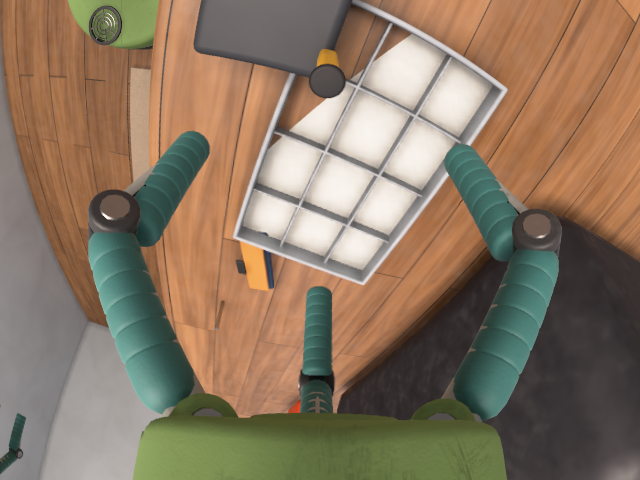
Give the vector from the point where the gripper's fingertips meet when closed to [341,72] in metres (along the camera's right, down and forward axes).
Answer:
(0.014, -0.110, 0.079)

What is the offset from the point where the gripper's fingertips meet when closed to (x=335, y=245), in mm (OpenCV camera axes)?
(25, 23, 415)

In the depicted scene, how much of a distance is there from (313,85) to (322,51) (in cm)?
8.3

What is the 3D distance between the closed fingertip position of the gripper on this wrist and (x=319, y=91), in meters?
0.133

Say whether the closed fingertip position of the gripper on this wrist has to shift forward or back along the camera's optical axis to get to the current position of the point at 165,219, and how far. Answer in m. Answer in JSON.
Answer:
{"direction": "back", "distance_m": 0.051}

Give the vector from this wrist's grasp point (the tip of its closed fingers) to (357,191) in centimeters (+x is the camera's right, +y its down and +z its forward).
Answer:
(5.8, -6.4, 36.5)

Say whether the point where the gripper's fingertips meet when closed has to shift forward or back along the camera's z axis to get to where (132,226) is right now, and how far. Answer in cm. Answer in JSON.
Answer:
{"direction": "back", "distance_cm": 6.3}

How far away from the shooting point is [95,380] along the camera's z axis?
2190mm

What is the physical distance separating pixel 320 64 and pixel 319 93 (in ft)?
0.098

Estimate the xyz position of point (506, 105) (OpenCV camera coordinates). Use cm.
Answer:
(28.0, -20.2, 38.4)

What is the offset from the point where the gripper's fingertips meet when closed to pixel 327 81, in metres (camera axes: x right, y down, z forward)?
(0.004, -0.104, 0.084)

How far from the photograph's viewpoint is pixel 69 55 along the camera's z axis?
88.4 centimetres

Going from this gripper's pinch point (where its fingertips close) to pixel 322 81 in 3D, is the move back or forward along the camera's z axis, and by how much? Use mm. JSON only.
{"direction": "forward", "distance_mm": 84}

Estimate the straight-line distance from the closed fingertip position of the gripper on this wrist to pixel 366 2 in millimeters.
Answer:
331

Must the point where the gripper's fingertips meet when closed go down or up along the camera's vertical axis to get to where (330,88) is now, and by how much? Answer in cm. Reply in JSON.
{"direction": "up", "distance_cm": 10.0}

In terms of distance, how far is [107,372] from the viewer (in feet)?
7.523

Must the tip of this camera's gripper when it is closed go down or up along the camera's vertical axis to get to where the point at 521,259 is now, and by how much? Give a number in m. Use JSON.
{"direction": "down", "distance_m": 0.018}

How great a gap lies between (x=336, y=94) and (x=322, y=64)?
0.026m

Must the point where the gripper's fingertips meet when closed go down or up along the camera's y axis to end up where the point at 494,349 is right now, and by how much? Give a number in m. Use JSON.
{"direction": "down", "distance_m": 0.036}

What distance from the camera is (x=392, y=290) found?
2.306ft
